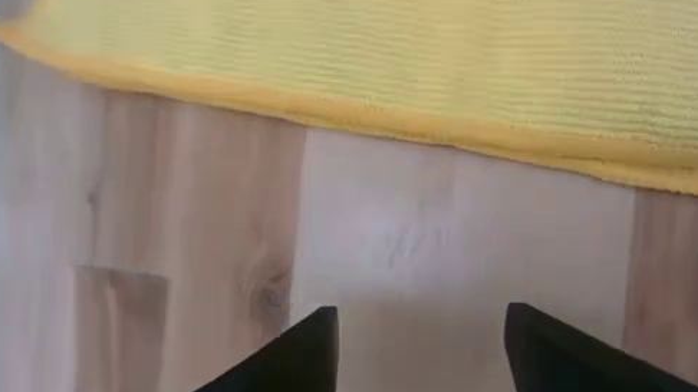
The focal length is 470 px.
- the yellow towel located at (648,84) gripper-relative location (m): 0.05 to the right, 0.05 up, 0.01 forward
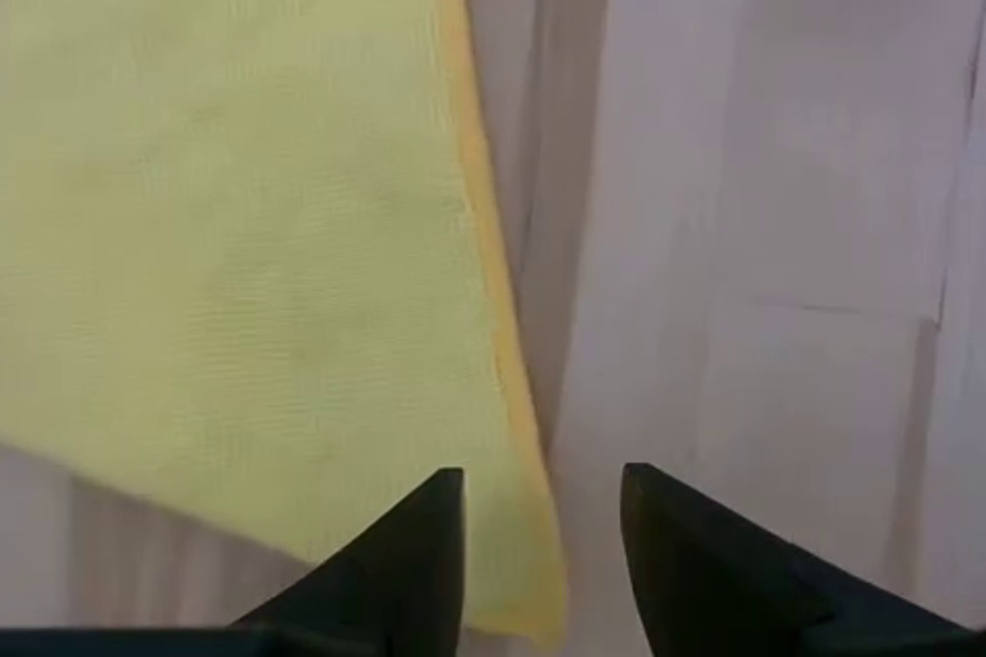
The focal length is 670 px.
- the yellow towel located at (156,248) gripper-relative location (m): 0.08 to the left, 0.03 up, 0.04 forward
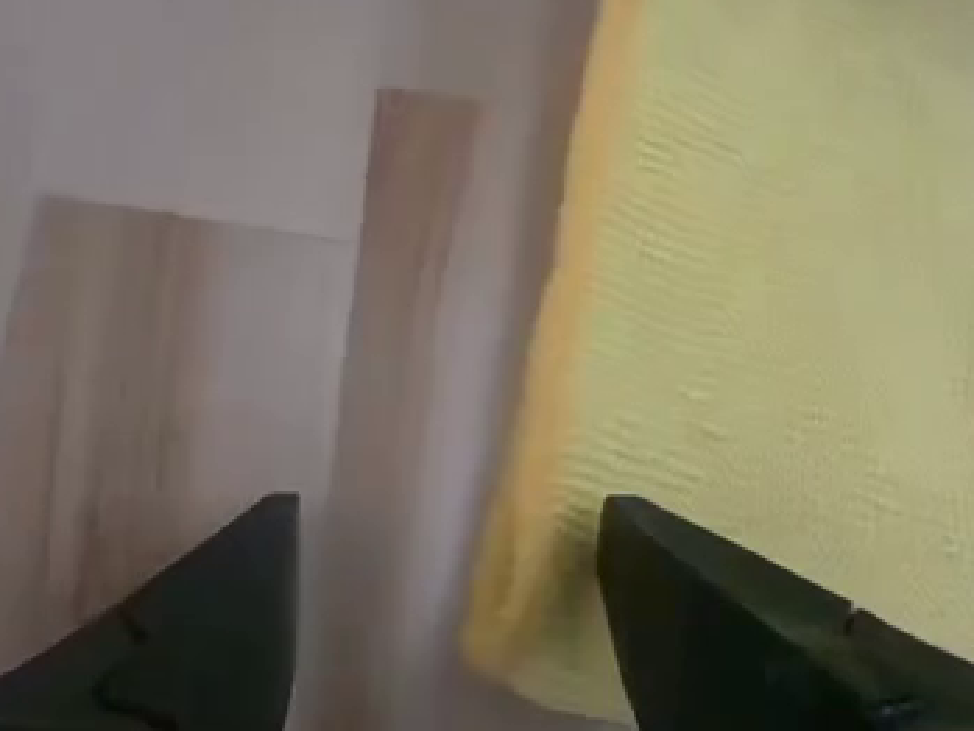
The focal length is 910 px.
- the yellow towel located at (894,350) gripper-relative location (m): 0.06 to the right, 0.01 up, 0.02 forward
